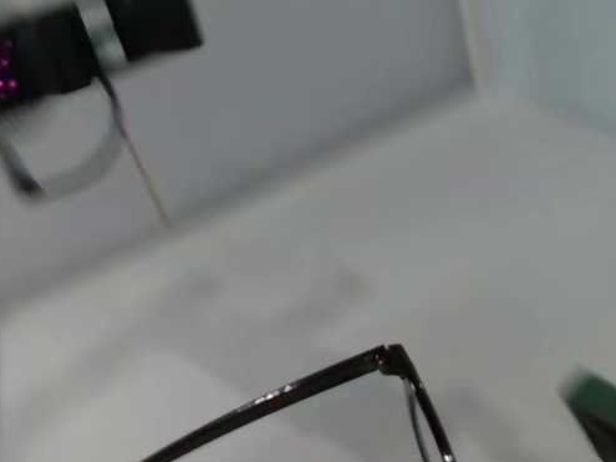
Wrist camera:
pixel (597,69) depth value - 71 cm
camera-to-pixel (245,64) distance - 77 cm
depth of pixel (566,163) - 74 cm
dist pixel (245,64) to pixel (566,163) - 33 cm
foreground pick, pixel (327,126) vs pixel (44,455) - Pixel (44,455)
